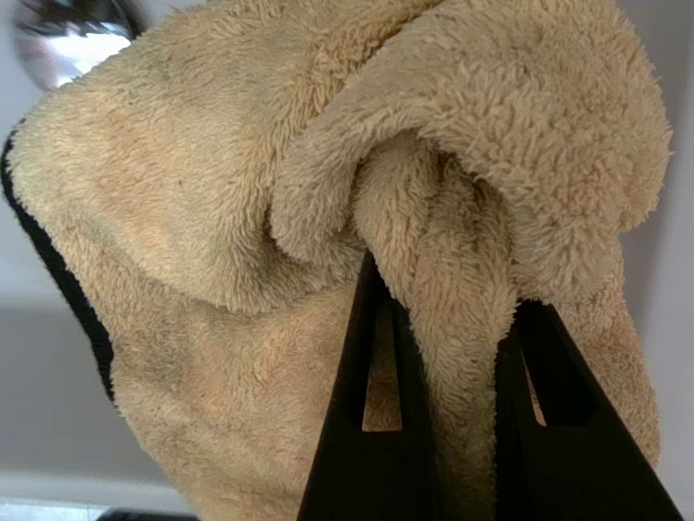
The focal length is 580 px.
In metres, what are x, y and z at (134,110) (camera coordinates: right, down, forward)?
(-0.043, -0.030, 0.122)

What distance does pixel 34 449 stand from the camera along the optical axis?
0.372 m

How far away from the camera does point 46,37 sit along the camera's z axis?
0.343 metres

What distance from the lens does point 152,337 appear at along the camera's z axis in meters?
0.141

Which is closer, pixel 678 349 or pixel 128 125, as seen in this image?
pixel 128 125

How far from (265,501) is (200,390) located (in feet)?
0.099

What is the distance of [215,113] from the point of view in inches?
4.47

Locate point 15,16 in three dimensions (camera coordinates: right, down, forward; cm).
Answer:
(-18.6, -13.8, 34.5)

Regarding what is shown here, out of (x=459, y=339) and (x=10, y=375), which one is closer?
(x=459, y=339)

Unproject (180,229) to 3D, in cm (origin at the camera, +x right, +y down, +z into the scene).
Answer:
(-3.2, -0.6, 11.8)

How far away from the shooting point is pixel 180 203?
0.117 m

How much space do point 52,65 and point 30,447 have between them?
0.756 ft

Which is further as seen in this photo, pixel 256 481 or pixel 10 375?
pixel 10 375

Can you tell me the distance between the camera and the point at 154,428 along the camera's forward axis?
14.6cm

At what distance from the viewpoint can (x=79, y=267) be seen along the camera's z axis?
13.5 cm

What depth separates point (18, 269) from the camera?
37.6 centimetres

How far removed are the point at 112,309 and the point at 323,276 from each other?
5.4 cm

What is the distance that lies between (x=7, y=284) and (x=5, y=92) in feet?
0.378

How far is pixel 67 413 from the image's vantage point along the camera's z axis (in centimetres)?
36.7

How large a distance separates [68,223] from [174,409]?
49mm

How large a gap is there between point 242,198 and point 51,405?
0.323 meters

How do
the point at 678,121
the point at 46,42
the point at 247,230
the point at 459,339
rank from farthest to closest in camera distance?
1. the point at 46,42
2. the point at 678,121
3. the point at 247,230
4. the point at 459,339

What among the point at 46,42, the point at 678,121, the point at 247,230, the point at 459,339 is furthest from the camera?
the point at 46,42
